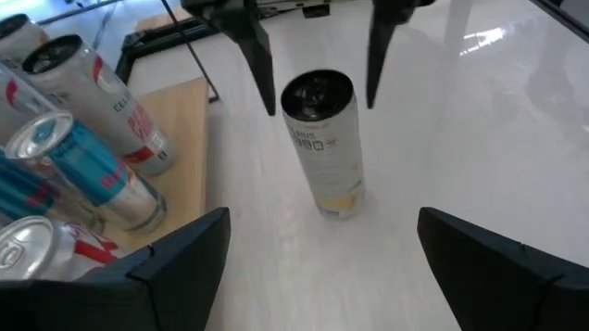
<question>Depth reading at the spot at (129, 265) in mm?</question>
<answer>Roughly 64 mm.</answer>
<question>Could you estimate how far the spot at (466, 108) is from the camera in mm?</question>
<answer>Approximately 380 mm.</answer>
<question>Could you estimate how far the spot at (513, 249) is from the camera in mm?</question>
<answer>Approximately 71 mm.</answer>
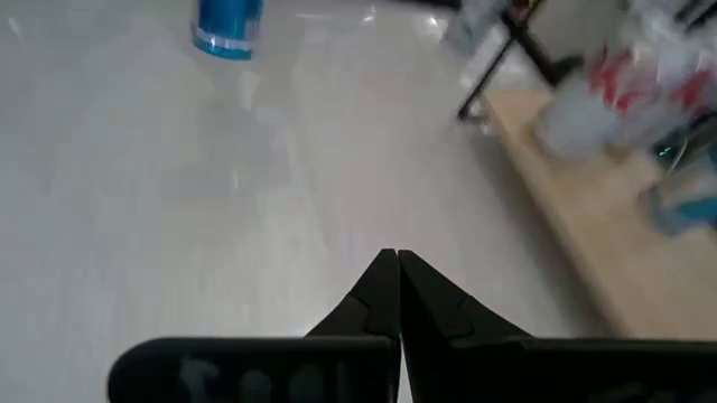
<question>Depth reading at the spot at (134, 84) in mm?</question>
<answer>Roughly 298 mm.</answer>
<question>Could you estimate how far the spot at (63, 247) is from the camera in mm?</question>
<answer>Approximately 219 mm.</answer>
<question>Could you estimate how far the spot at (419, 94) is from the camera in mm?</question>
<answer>Approximately 429 mm.</answer>
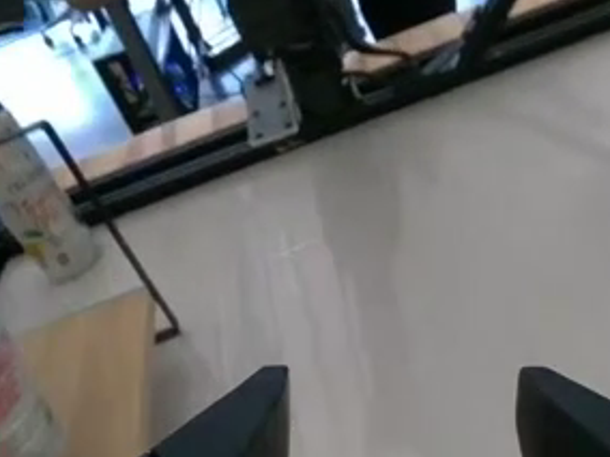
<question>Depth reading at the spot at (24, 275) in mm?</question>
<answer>Roughly 691 mm.</answer>
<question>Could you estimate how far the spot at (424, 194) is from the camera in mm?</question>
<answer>Approximately 573 mm.</answer>
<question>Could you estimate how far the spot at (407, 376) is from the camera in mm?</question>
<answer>Approximately 418 mm.</answer>
